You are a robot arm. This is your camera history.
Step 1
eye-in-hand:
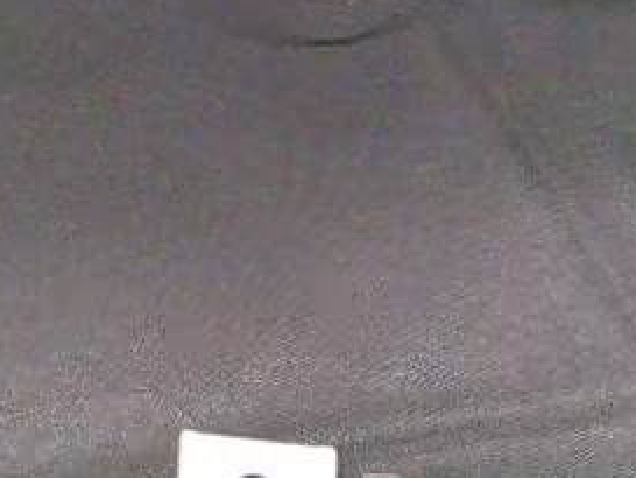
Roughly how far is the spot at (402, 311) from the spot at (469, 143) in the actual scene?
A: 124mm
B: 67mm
B
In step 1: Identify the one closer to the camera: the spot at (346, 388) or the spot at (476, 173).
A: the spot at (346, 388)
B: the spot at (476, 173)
A
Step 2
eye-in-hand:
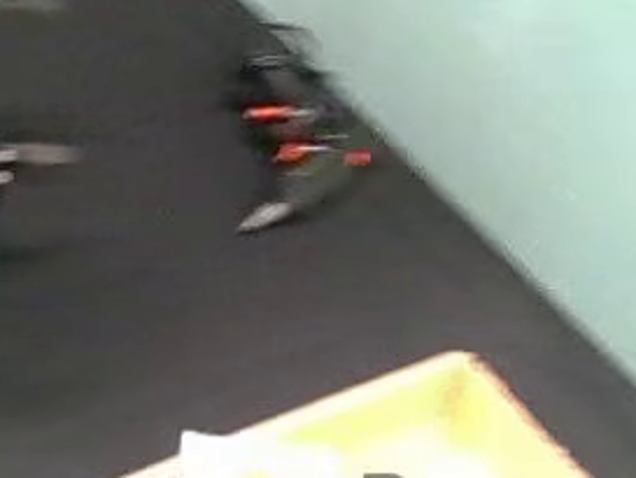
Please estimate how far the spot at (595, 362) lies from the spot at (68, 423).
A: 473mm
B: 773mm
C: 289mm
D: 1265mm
C
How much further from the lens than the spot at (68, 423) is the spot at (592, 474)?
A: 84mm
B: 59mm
A
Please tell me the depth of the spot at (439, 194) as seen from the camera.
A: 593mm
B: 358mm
A
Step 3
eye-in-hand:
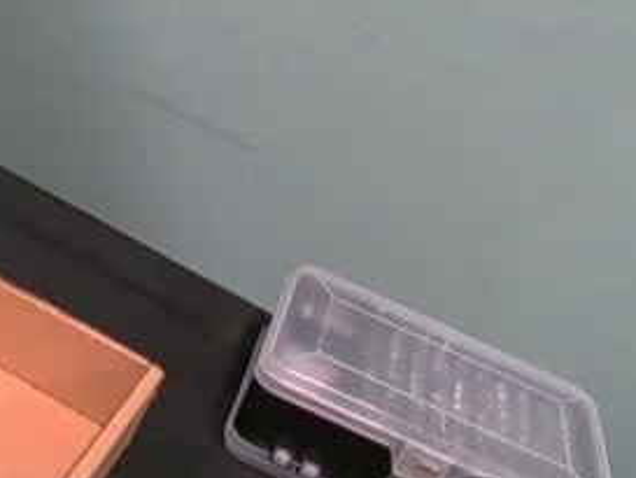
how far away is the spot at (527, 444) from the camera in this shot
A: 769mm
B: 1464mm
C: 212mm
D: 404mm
D
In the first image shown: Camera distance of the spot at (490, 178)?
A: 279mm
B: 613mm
A
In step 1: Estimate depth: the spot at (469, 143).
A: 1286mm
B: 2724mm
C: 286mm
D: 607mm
C
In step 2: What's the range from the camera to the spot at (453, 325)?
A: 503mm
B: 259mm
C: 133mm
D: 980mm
A
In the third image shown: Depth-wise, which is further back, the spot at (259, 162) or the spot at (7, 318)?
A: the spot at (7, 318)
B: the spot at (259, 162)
B
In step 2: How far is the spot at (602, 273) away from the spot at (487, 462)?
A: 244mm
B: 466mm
B
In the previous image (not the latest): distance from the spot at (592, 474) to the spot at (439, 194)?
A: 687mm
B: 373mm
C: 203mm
C
